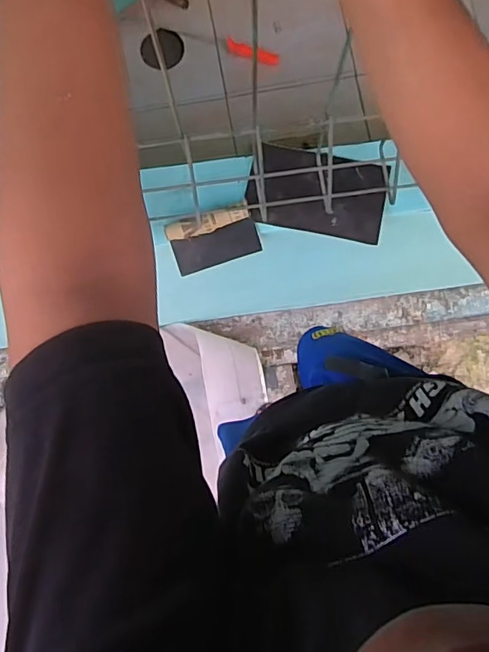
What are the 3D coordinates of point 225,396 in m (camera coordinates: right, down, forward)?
(-0.057, 0.215, 1.526)

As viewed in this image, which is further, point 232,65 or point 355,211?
point 232,65

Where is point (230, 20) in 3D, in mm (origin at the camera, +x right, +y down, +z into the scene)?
(-42, -946, 1559)

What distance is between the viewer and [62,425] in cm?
22.3

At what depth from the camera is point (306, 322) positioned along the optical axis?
1.605 m

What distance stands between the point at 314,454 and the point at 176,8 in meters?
1.571

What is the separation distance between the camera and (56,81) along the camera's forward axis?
23.6 cm

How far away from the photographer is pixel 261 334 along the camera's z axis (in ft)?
5.262

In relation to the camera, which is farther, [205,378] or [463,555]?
[205,378]

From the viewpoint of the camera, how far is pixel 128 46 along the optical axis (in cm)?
150.6

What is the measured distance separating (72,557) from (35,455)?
46mm

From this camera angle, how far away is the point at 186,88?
158.8 centimetres

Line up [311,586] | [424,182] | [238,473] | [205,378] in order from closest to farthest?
[311,586] → [424,182] → [238,473] → [205,378]

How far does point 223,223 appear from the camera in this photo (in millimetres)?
798

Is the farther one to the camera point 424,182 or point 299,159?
point 299,159

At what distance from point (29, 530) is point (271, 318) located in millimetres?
1412

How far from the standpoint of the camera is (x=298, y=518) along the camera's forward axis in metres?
0.290

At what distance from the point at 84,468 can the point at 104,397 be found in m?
0.031

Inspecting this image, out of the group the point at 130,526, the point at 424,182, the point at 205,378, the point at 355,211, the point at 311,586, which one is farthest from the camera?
the point at 205,378

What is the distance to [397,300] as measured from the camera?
1611 mm

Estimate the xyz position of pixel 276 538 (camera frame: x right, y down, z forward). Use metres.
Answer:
(0.018, 0.122, 0.290)

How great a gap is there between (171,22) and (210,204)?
0.994m

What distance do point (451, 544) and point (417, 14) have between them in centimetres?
28.9
